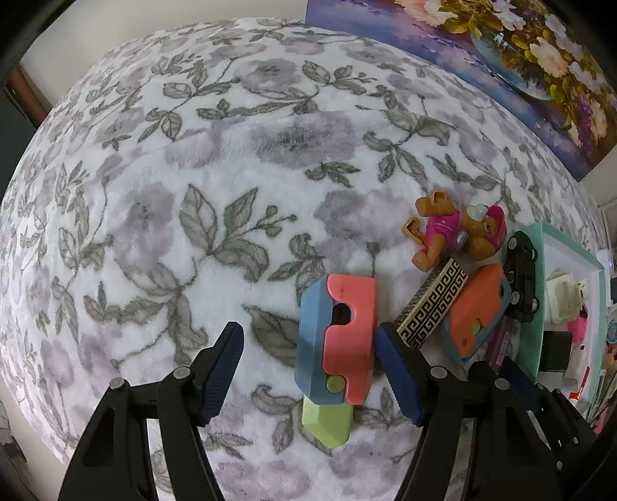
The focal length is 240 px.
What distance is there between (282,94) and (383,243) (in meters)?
0.16

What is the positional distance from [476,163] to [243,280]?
0.23m

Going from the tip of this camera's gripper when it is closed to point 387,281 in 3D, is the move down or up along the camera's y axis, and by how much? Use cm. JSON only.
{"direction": "up", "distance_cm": 2.4}

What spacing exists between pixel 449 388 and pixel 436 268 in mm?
94

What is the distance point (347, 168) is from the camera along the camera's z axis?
15.7cm

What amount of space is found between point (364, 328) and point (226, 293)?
81 millimetres

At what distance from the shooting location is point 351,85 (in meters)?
0.18

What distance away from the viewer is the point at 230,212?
5.69 inches

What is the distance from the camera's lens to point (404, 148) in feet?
0.54

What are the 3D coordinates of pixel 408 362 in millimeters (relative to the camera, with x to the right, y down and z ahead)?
(39, 37, 79)

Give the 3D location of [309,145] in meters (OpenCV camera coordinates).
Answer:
(0.001, -0.087, 0.158)

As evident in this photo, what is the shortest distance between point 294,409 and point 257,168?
0.520 ft

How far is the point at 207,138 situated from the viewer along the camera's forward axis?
0.455 ft

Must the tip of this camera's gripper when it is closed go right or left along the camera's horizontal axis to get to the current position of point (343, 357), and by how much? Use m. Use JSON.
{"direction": "right", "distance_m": 0.018}

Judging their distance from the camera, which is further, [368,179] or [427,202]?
[368,179]

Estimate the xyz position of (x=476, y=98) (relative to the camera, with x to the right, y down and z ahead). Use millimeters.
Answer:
(234, -230, 200)

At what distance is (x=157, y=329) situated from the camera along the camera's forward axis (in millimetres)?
126

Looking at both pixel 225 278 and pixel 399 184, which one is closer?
pixel 225 278

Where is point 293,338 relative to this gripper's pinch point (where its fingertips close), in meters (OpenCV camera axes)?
(-0.008, 0.008, 0.002)

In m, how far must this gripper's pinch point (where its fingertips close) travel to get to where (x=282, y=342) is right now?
0.02

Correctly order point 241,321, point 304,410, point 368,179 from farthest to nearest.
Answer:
point 368,179
point 241,321
point 304,410

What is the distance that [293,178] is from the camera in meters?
0.15

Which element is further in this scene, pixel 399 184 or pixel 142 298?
pixel 399 184

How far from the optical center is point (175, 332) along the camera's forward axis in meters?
0.13

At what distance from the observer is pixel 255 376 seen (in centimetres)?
12.6

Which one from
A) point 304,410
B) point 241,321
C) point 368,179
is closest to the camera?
point 304,410

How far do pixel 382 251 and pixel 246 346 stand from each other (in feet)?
0.34
